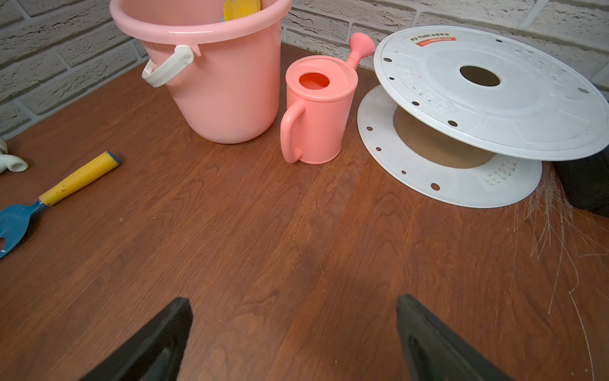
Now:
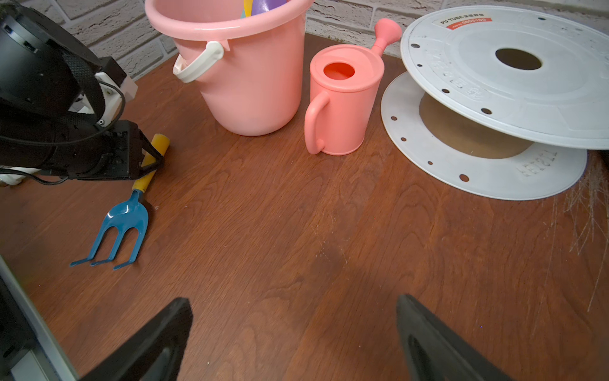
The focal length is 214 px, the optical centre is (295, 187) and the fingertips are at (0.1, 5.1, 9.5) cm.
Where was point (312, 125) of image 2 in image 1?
[288, 134]
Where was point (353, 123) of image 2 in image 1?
[329, 132]
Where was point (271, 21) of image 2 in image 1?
[245, 27]
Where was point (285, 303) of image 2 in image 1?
[259, 319]
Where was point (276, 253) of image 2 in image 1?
[251, 266]
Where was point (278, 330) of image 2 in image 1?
[251, 348]
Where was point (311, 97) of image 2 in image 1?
[287, 106]
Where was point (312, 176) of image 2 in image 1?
[290, 185]
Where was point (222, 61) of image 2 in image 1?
[193, 66]
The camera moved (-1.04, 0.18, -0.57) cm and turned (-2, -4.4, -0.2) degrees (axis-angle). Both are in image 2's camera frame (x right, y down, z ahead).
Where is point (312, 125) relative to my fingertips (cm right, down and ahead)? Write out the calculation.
Same point in image 1: (288, 134)
Lens distortion: small
With the camera's turn undone = (288, 134) rotated by (2, 4.4, 0.2) degrees = (305, 126)
Disparity in x = 305 - 312 = -7 px, too small to triangulate
Estimated depth ≈ 28.3 cm
Right of the camera ≈ 2.3 cm
Down from the camera ≈ -7.7 cm
Offset = (right, down, depth) - fingertips = (2.3, -7.7, 28.3) - (0.1, 5.1, 9.5) = (2.2, -12.8, 18.8) cm
Is that point where the fingertips would close? no
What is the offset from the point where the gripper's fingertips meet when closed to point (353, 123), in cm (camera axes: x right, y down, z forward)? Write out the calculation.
Same point in image 1: (329, 132)
Lens distortion: small
With the camera's turn undone = (329, 132) rotated by (2, 4.4, 0.2) degrees = (347, 123)
Disparity in x = 347 - 353 = -6 px, too small to triangulate
Estimated depth ≈ 30.3 cm
Right of the camera ≈ 8.3 cm
Down from the camera ≈ -8.5 cm
Offset = (right, down, depth) - fingertips = (8.3, -8.5, 30.3) - (0.1, 5.1, 9.5) = (8.2, -13.6, 20.8) cm
Is that point where the fingertips would close? no
